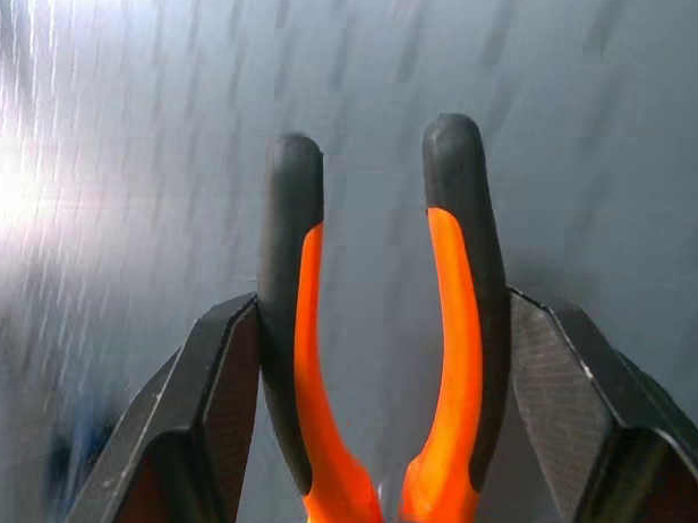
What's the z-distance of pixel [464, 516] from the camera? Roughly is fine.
It's 0.08 meters away.
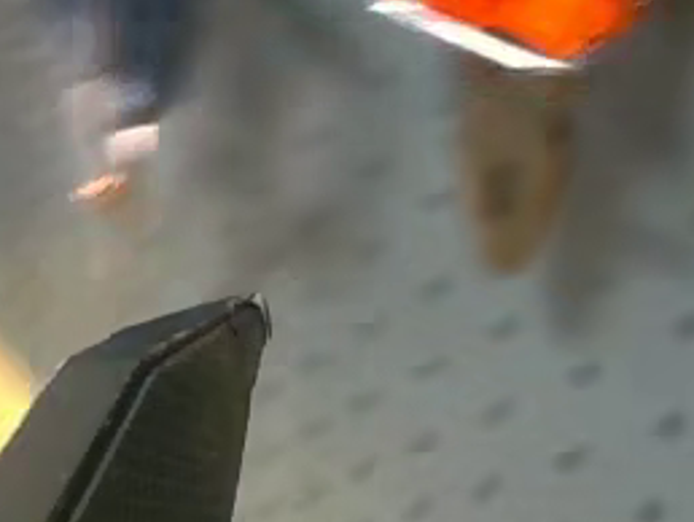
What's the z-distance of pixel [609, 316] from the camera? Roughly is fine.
It's 0.22 meters away.
